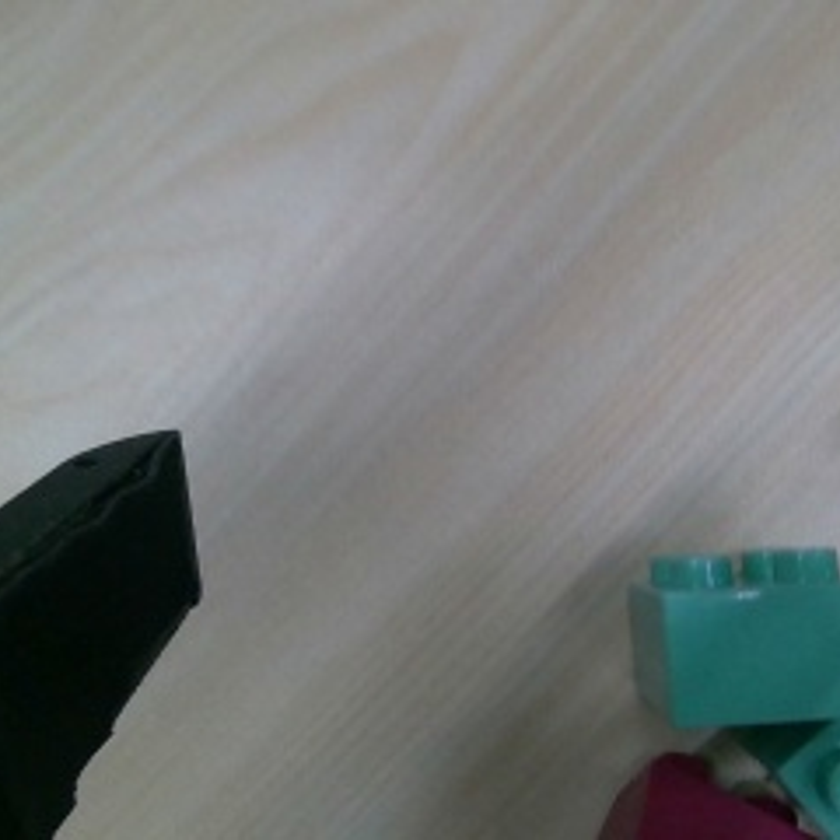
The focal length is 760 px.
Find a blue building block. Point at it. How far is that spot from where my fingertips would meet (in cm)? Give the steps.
Where the fingertips would meet: at (557, 470), depth ≈ 11.4 cm
Blue building block: at (764, 652), depth ≈ 10.7 cm
Forward = object depth − fingertip depth = 10.7 − 11.4 = -0.7 cm
Right of the fingertips ≈ 2.9 cm
Down from the fingertips ≈ 2.5 cm
Total distance = √(forward² + right² + down²) = √((-0.7)² + 2.9² + 2.5²) = 3.9 cm
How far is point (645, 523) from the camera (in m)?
0.14
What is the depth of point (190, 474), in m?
0.15
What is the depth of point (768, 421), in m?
0.14
